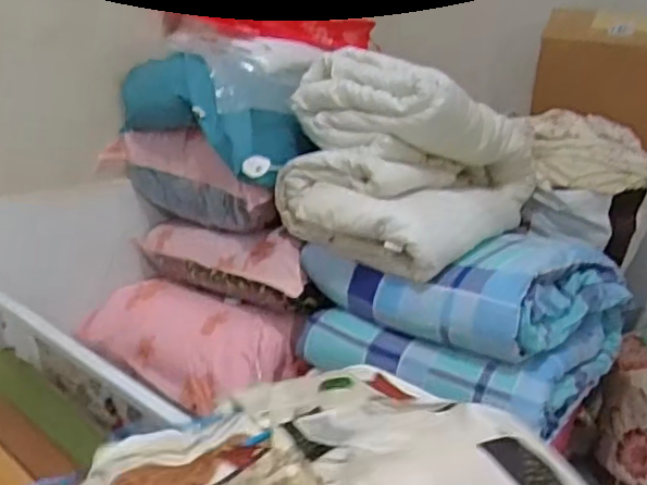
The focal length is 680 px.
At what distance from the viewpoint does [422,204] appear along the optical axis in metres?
1.15

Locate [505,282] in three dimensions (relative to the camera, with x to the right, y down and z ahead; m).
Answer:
(0.287, 0.063, 1.063)

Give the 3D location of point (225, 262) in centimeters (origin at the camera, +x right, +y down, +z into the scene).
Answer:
(-20.5, 4.2, 142.7)

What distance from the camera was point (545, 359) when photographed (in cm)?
109.8

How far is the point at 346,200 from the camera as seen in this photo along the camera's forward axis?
3.779ft

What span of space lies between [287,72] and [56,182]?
573mm

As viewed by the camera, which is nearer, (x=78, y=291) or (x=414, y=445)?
(x=414, y=445)

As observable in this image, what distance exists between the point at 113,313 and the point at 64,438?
1.870 ft

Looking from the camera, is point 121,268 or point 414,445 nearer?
point 414,445

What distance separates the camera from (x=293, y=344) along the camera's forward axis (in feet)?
4.59

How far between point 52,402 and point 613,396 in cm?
117.6

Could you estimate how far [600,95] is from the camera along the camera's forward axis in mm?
1633

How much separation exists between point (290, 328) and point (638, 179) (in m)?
0.79

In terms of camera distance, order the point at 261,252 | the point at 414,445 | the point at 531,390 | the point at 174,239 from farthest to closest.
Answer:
the point at 174,239, the point at 261,252, the point at 531,390, the point at 414,445

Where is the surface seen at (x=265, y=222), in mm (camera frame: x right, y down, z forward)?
(-119, -42, 1407)

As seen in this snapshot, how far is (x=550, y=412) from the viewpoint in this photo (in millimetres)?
1109

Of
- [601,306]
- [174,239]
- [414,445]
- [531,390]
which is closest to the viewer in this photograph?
[414,445]

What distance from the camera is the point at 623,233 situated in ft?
4.88

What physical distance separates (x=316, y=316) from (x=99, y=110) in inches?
26.93

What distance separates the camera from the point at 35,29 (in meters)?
1.37

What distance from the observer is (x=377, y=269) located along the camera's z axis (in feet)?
3.99

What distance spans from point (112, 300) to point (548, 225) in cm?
101.7

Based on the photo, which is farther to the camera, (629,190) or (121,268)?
(121,268)
